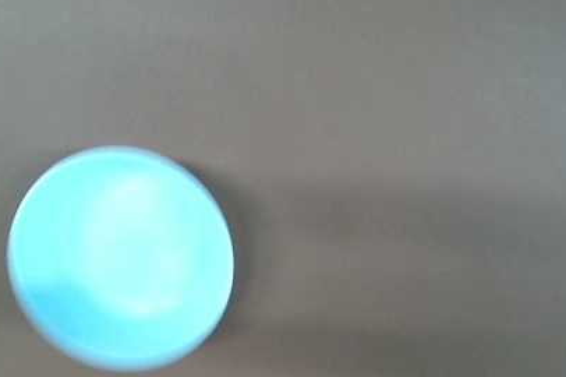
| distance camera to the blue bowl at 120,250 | 12.8 inches |
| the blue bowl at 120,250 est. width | 4.8 inches |
